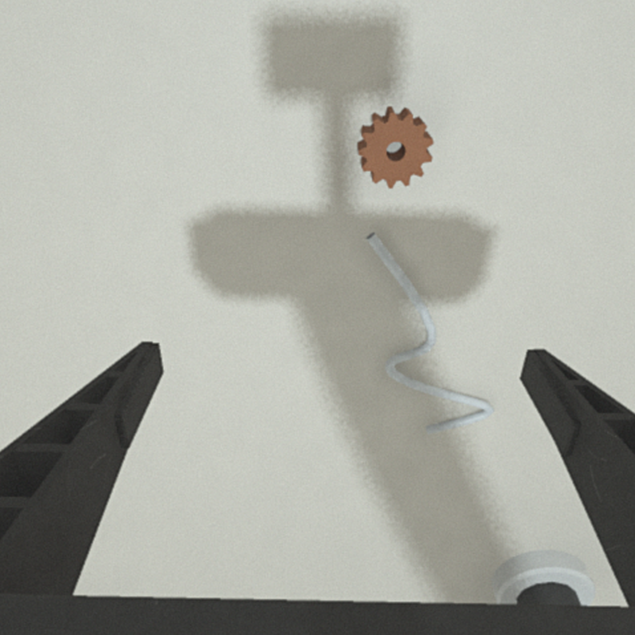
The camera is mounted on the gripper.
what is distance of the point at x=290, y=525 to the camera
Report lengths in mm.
476 mm
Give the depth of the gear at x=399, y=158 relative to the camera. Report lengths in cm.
28.1 cm
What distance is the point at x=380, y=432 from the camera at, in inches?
16.2 in
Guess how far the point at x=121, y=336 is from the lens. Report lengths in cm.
37.3 cm
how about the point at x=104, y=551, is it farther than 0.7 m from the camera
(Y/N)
N
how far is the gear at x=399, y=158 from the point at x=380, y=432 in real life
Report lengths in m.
0.223 m
